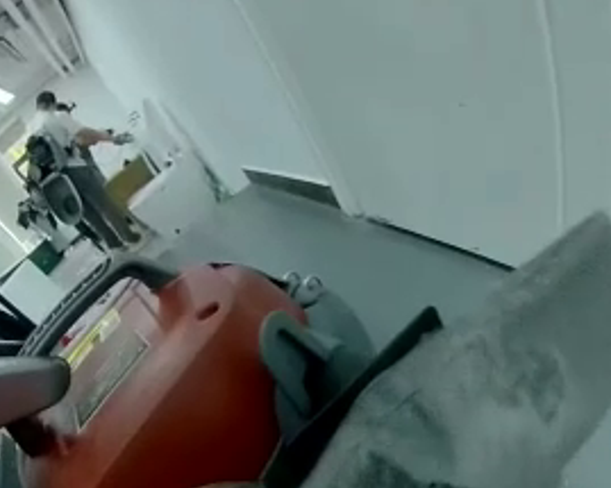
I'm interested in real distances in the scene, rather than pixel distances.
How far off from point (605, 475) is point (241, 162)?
176.8cm

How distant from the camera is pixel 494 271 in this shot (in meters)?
0.617

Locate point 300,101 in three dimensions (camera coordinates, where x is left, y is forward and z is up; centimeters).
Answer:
(1.5, 85.8, 35.6)

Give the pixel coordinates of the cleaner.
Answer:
[162, 382]

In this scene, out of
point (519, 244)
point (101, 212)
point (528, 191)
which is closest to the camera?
point (528, 191)

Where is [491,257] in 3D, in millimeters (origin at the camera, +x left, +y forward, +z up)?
(-364, 623, -16)

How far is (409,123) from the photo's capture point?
1.966 feet

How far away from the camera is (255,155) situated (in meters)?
1.499

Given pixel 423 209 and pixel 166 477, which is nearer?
pixel 166 477

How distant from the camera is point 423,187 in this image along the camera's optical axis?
2.233ft

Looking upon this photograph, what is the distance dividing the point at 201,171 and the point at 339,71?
2264 millimetres

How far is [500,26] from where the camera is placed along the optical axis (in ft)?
1.165

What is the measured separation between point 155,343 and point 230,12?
0.945 m

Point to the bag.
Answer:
(466,382)

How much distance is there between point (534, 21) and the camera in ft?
1.039

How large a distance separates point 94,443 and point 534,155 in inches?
21.58

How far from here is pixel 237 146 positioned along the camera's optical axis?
64.08 inches

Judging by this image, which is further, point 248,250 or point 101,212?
point 101,212

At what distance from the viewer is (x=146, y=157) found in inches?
134.15
